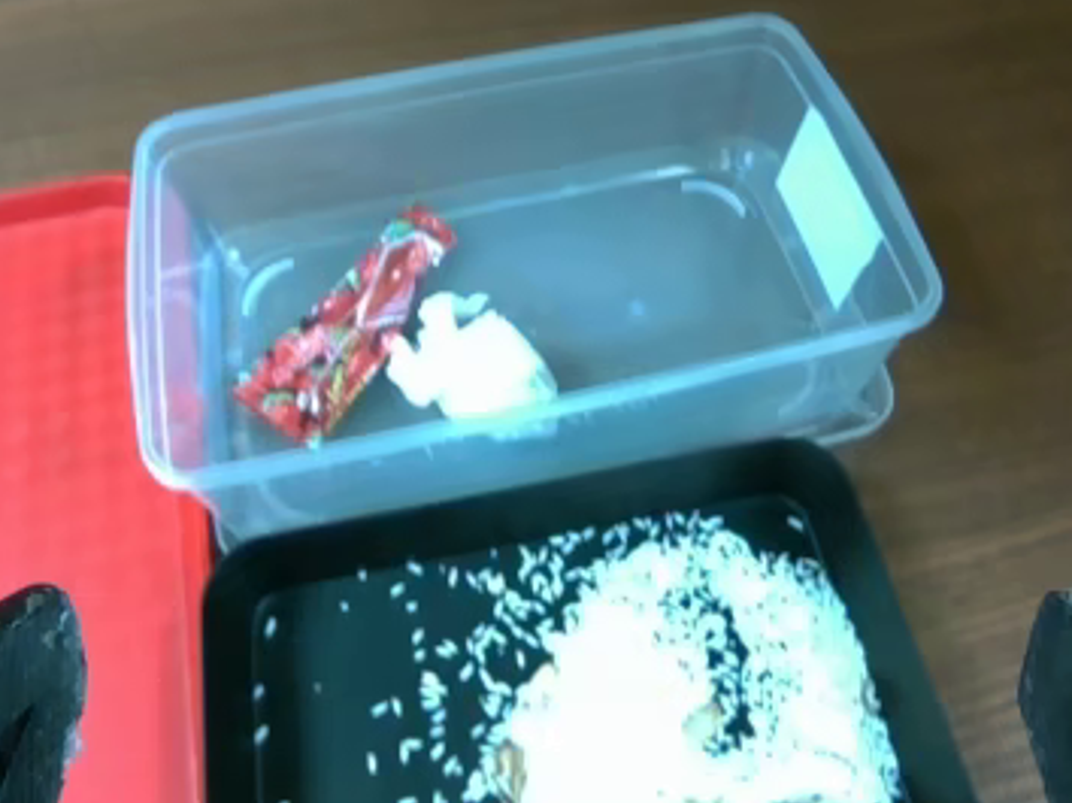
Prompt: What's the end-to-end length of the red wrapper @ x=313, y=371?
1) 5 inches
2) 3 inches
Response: 1) 5 inches

